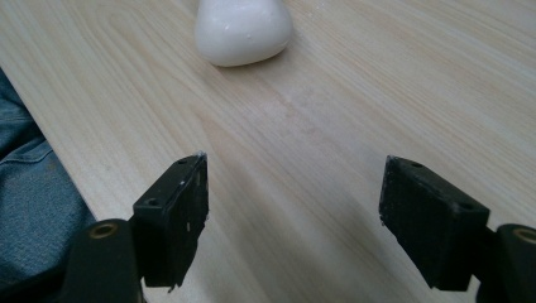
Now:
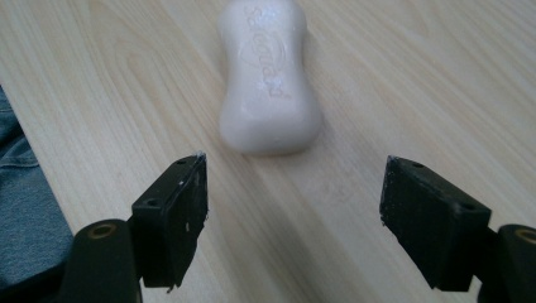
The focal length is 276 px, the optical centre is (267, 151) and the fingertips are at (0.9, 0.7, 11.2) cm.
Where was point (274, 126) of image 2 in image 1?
[245, 25]
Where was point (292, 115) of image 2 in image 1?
[260, 11]
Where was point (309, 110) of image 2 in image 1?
[276, 5]
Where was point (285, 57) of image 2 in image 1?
out of view
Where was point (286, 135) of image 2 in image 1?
[257, 32]
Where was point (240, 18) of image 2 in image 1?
out of view
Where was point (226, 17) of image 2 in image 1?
out of view
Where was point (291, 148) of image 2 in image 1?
[266, 49]
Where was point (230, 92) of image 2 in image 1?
[201, 7]
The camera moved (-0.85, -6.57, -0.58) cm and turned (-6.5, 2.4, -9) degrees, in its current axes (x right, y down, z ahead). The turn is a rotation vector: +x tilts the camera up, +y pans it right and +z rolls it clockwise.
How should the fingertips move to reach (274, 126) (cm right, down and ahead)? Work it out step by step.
In image 1: (245, 25)
Lens distortion: small
With the camera's turn undone = (245, 25) rotated by (6.5, -2.4, 9) degrees = (256, -18)
Disparity in y = -18 - 126 = -144 px
Pixels from centre = -18 - 151 = -169 px
Depth = (focal length * move down - pixels from centre * move ahead) / disparity = (276 * (-6.57) - (-169) * (-0.58)) / (-144) = (-1813.32 - 98.02) / (-144) = -1911.34 / (-144) = 13.3 cm
Right of the camera = (x - centre x) * depth / focal length = (274 - 267) * 13.3 / 276 = 0.3 cm
Down from the camera = (y - centre y) * depth / focal length = (126 - 151) * 13.3 / 276 = -1.2 cm
From the fingertips = (right, down, depth) - fingertips = (0.3, -1.2, 13.3) - (0.9, 0.7, 11.2) = (-0.6, -1.9, 2.1) cm
Between the fingers? no
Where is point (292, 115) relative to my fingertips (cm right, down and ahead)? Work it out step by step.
In image 1: (260, 11)
Lens distortion: small
With the camera's turn undone = (260, 11) rotated by (6.5, -2.4, 9) degrees = (274, -31)
Disparity in y = -31 - 115 = -146 px
Pixels from centre = -31 - 151 = -182 px
Depth = (focal length * move down - pixels from centre * move ahead) / disparity = (276 * (-6.57) - (-182) * (-0.58)) / (-146) = (-1813.32 - 105.56) / (-146) = -1918.88 / (-146) = 13.1 cm
Right of the camera = (x - centre x) * depth / focal length = (292 - 267) * 13.1 / 276 = 1.2 cm
Down from the camera = (y - centre y) * depth / focal length = (115 - 151) * 13.1 / 276 = -1.7 cm
From the fingertips = (right, down, depth) - fingertips = (1.2, -1.7, 13.1) - (0.9, 0.7, 11.2) = (0.3, -2.4, 1.9) cm
Between the fingers? no
